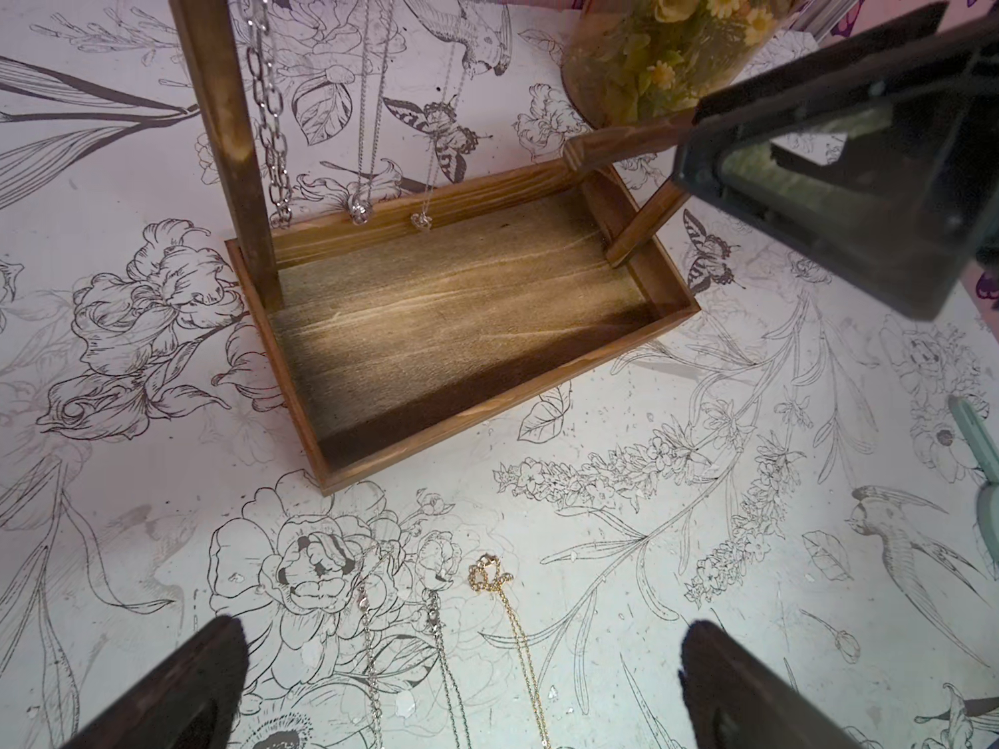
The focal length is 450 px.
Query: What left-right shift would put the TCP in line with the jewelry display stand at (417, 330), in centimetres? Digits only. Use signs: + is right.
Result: -3.4
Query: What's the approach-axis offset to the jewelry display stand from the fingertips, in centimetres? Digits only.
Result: 23.6
